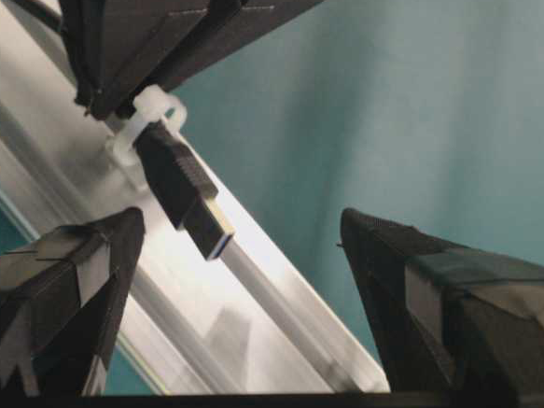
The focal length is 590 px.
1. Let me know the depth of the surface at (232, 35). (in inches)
~5.3 in
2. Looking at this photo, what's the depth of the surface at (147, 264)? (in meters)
~0.188 m
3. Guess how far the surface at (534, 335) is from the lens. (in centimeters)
~8.0 cm
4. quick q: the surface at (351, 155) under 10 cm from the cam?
nope
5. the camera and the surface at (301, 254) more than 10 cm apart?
yep
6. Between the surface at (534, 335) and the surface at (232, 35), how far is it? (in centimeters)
~8.8 cm
